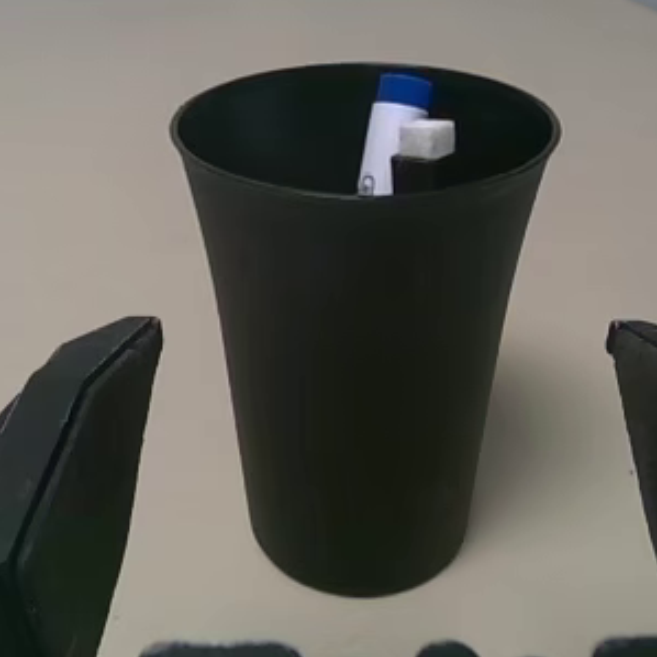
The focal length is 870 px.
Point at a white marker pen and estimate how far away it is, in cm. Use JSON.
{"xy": [381, 130], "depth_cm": 21.8}
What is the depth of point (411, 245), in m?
0.17
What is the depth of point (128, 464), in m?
0.11
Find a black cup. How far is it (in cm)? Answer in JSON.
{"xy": [363, 346], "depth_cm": 17.9}
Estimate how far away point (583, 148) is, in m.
0.48
